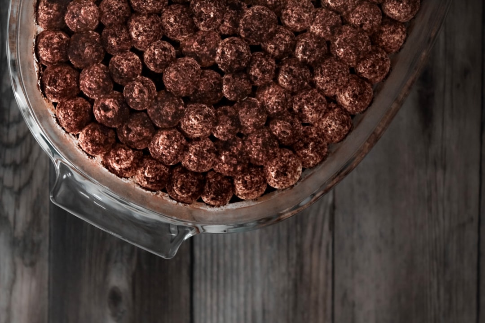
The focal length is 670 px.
Input: Figure out the length of the glass bowl handle at <114, 213>. Use mm.
Output: 85mm.
